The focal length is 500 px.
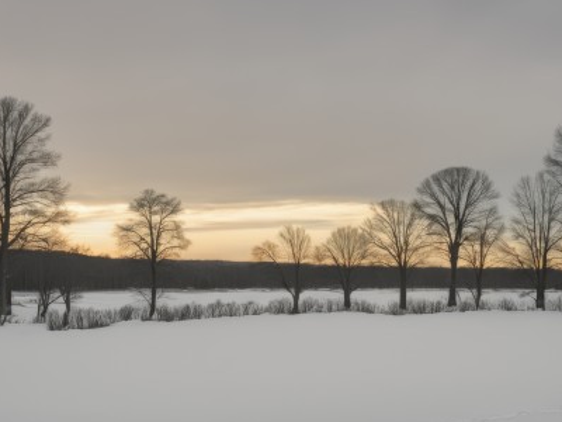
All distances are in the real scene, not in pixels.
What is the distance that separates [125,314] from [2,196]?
914 centimetres

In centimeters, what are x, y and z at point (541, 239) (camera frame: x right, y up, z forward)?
(2086, -231, 3868)

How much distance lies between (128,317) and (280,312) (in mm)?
10254

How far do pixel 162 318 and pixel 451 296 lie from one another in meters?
23.0

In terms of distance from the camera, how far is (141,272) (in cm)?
3745

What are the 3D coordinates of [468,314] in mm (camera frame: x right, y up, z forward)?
(12040, -6629, 31413)

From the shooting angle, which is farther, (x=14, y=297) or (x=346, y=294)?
(x=14, y=297)

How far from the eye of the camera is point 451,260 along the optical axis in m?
39.7

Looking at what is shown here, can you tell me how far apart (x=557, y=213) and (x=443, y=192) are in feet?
29.9

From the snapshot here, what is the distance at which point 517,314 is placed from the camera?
1191 inches

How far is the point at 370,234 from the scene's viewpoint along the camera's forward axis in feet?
151

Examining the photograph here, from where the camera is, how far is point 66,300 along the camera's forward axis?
121ft

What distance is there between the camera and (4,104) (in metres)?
28.6

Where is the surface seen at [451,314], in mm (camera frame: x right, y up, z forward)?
(11015, -6661, 31655)

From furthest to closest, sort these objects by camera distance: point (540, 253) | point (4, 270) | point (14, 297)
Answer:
point (14, 297), point (540, 253), point (4, 270)

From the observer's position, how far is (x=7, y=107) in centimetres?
2858

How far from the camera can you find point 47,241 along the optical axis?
2878 centimetres

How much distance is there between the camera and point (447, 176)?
40945 mm

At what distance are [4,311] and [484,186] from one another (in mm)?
34835

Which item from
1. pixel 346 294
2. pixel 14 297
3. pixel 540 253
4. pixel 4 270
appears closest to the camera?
pixel 4 270

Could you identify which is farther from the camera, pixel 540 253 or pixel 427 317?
pixel 540 253

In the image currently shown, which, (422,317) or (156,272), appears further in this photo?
(156,272)

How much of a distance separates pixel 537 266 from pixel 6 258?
119 feet
